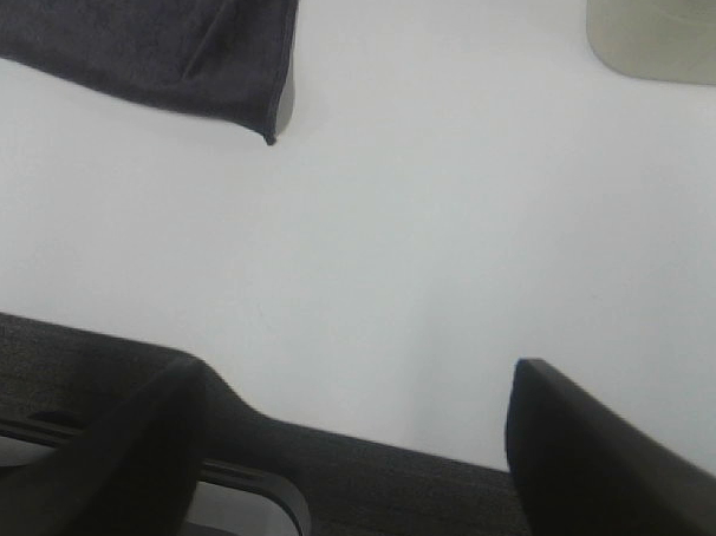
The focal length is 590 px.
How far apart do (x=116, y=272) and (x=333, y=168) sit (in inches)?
5.22

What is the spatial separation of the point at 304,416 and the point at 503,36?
24.2 centimetres

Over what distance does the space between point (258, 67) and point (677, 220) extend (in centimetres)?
24.8

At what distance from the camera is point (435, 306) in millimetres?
318

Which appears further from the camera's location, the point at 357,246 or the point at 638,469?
the point at 357,246

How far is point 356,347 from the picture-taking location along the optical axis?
0.316 meters

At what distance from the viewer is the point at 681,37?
28.7 cm

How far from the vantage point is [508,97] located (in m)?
0.336

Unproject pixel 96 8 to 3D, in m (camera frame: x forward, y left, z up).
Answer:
(0.349, 0.155, 0.154)

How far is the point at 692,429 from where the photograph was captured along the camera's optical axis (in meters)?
0.305

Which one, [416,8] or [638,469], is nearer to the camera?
[638,469]

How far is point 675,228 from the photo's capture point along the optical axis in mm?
321

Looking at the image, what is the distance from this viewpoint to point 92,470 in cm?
7.8

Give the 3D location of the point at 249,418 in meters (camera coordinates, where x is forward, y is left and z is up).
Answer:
(0.312, 0.056, -0.079)

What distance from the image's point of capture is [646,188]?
32.5 centimetres

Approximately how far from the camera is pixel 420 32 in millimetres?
344

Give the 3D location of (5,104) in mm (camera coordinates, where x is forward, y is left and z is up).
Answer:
(344, 205, 95)

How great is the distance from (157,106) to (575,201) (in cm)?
24.2

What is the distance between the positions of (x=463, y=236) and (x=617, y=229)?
0.083m

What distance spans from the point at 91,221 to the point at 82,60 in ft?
0.317

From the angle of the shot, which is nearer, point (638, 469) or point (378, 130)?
point (638, 469)
